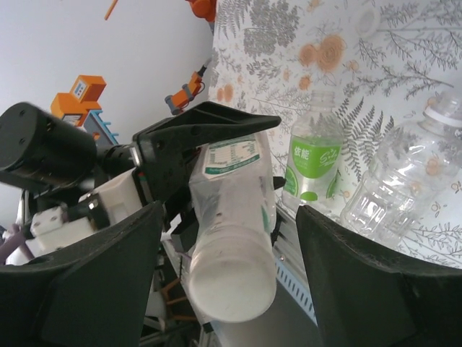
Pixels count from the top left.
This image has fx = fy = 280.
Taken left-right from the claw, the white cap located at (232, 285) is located 2 mm right.
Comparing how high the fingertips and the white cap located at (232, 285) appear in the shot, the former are higher.
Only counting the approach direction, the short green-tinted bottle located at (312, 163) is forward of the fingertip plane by 153 mm.
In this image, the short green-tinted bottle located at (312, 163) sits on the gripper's right.
